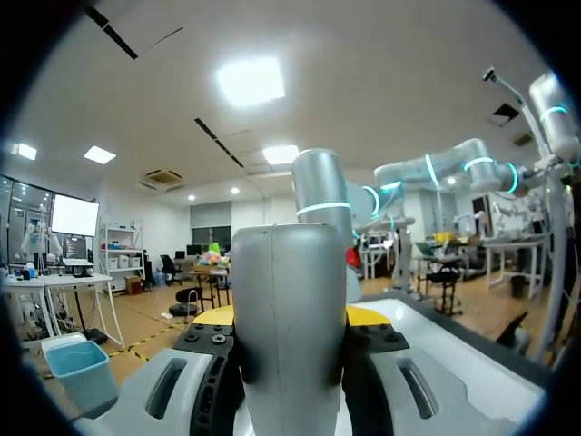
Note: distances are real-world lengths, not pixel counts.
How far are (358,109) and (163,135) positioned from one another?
2711 mm

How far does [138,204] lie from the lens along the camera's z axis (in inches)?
146.62

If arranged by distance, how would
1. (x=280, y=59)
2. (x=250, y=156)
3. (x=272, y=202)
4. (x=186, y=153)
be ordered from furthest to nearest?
(x=272, y=202) > (x=250, y=156) > (x=186, y=153) > (x=280, y=59)

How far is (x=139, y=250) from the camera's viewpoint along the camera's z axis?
354.5 centimetres

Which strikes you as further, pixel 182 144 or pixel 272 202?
pixel 272 202

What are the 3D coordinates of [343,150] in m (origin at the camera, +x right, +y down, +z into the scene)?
(0.873, -1.336, 3.206)

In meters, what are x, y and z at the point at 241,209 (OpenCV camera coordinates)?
(-1.534, -0.433, 5.311)

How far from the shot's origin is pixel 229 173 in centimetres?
381.9

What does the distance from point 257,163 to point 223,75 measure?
227.7cm

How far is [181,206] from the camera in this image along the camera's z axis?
5.402 m

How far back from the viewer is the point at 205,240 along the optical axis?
5.302 meters

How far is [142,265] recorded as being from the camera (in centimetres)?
354.7

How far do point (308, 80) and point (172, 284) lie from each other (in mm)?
5402

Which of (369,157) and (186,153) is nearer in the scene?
(186,153)

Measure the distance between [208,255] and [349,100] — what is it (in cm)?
253.4

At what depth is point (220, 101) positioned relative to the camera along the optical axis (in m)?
1.743

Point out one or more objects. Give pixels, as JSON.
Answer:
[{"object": "probe", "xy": [291, 272]}]

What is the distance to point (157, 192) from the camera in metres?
4.027
